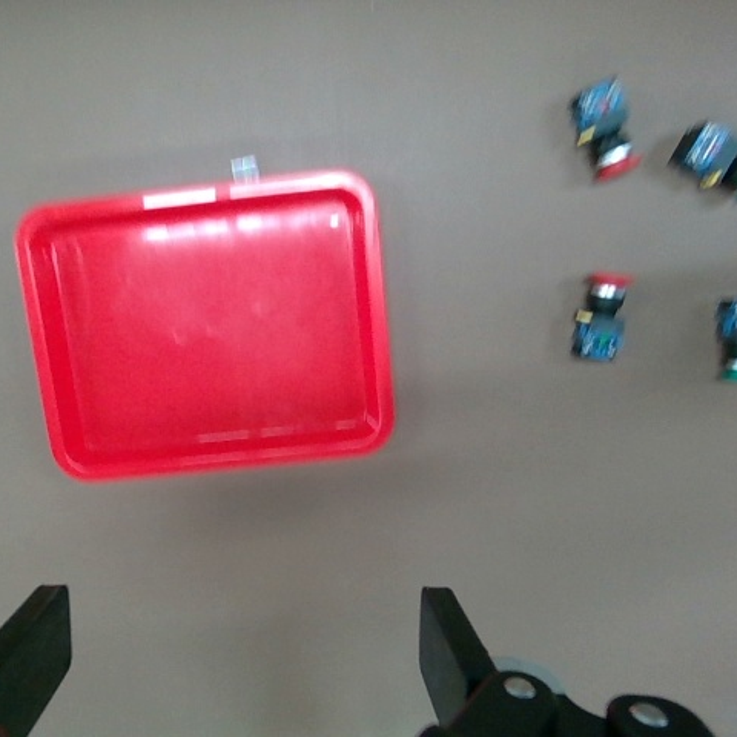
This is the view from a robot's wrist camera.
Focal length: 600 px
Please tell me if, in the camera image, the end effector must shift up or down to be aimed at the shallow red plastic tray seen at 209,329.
Up
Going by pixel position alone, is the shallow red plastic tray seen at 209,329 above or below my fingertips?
Above
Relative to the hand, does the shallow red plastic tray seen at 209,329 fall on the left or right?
Left
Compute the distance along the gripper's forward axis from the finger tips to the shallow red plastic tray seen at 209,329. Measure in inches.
16.6 inches
